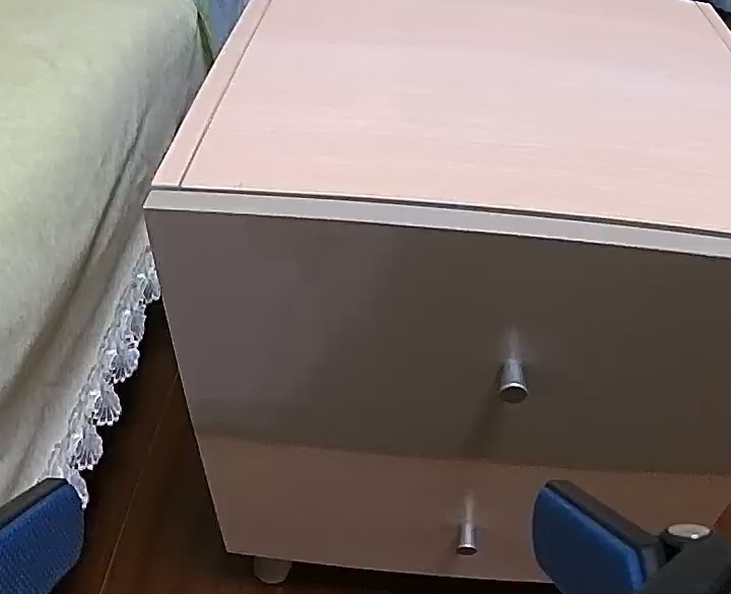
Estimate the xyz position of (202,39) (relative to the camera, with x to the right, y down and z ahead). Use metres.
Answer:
(-0.191, -0.309, 0.869)

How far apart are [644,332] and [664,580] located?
0.336m

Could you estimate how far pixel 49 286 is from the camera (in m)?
0.556

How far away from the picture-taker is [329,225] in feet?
1.226

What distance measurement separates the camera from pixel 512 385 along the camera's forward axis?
412 mm

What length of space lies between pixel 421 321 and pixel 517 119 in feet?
0.439

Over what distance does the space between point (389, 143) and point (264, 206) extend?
0.084 meters

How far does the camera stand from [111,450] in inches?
32.32

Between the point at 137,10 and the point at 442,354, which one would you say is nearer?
the point at 442,354

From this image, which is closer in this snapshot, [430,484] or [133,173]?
[430,484]

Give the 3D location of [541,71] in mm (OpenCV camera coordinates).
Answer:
(118, -149, 486)

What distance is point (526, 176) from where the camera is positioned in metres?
0.397

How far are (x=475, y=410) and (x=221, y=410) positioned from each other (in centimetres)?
16.1

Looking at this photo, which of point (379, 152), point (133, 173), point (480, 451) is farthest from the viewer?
point (133, 173)

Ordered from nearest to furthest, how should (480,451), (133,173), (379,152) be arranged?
(379,152)
(480,451)
(133,173)

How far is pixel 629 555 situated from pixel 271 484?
0.469 metres

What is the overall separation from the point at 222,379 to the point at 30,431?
0.227 metres

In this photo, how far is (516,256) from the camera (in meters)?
0.376

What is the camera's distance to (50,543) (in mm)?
113

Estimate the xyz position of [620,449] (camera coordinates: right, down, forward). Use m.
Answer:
(0.167, 0.098, 0.476)

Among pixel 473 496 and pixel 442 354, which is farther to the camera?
pixel 473 496

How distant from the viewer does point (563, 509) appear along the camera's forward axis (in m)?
0.123

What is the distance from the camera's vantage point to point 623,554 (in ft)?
0.337
